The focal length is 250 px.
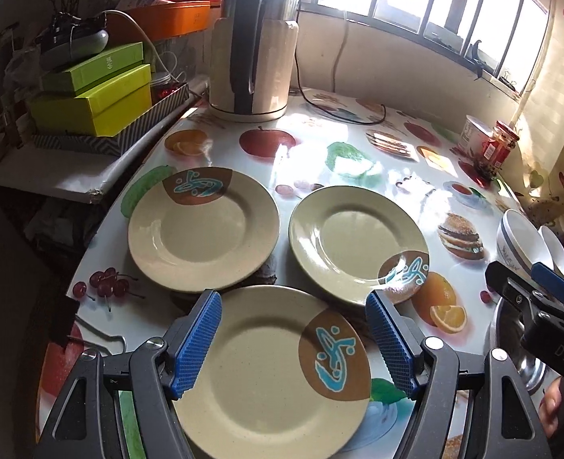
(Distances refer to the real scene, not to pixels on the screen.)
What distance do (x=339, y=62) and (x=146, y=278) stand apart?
2.028 feet

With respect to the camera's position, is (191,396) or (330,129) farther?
(330,129)

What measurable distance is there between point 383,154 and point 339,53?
0.336 meters

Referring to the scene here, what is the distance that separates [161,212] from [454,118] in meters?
0.756

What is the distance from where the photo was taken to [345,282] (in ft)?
0.665

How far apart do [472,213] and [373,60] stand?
442mm

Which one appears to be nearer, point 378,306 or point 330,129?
point 378,306

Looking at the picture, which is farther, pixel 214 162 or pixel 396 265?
pixel 214 162

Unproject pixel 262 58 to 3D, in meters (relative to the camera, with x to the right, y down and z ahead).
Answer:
(-0.031, -0.248, 0.298)

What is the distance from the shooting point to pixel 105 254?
202 millimetres

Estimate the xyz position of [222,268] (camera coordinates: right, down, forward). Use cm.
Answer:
(-4.9, 3.2, 19.8)

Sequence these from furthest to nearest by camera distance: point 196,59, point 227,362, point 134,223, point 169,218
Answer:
point 196,59, point 169,218, point 134,223, point 227,362

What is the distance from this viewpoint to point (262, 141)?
343 mm

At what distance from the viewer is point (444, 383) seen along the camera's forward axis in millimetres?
49

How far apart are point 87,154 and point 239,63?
28.4 cm

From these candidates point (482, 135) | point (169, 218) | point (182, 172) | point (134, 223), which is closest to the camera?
point (134, 223)

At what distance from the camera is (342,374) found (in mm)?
158

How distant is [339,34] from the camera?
1.480 feet

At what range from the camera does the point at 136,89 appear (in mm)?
315

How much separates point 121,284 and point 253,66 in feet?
0.958

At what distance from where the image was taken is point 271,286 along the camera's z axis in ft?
0.633

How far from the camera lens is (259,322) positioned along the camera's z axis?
0.595ft

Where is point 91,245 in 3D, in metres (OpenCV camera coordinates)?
(-0.203, 0.017, 0.205)
